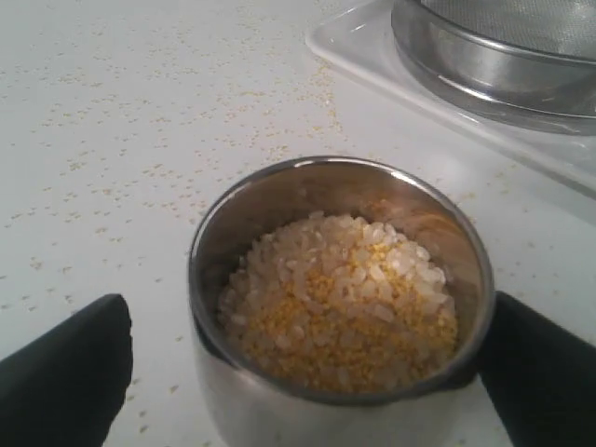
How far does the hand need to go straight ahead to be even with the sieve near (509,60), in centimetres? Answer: 13.9 centimetres forward.
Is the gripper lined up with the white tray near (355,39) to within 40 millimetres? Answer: No
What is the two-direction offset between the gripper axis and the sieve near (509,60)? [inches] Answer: Move the gripper 4.1 inches right and 2.2 inches up.
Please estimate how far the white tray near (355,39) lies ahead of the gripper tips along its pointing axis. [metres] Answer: I'd say 0.247 metres.
